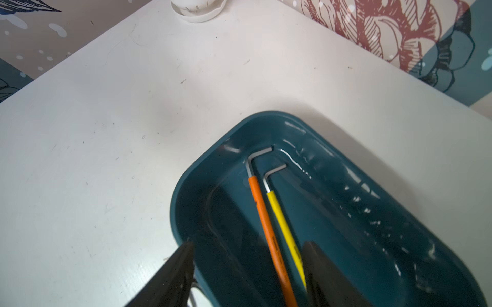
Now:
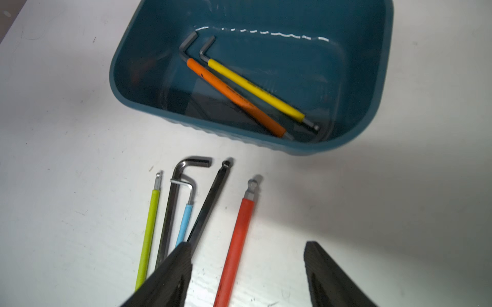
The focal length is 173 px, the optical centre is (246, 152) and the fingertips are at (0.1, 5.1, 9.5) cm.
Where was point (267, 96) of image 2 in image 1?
[305, 276]
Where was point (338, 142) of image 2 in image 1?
out of view
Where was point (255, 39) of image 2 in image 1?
[325, 204]
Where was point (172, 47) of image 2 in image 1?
[244, 149]
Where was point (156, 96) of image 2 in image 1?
[205, 192]
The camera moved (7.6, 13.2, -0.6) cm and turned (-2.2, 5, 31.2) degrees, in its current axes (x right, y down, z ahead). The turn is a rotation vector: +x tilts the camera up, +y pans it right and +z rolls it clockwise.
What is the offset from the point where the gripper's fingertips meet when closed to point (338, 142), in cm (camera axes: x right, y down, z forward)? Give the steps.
In image 1: out of view, so can't triangulate
Estimated depth: about 11.9 cm
Right of the camera = (x - centre x) * depth / focal length = (338 - 246) * 11.9 / 173 = 6.3 cm
Down from the camera = (y - centre y) * depth / focal length = (142 - 152) * 11.9 / 173 = -0.7 cm
Offset = (right, down, depth) - fingertips = (6.3, -0.7, 11.9) - (0.1, 5.1, 9.5) = (6.2, -5.8, 2.4) cm
Between the fingers? no
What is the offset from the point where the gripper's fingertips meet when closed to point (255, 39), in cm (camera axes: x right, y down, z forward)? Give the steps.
In image 1: (325, 204)
Lens distortion: small, but non-square pixels can throw off triangulation
Estimated depth: about 22.4 cm
Right of the camera: about 1.2 cm
Down from the camera: about -13.7 cm
Offset = (right, down, depth) - fingertips = (1.2, -13.7, 22.4) - (0.1, 5.1, 9.5) = (1.1, -18.8, 12.9) cm
Between the fingers? no
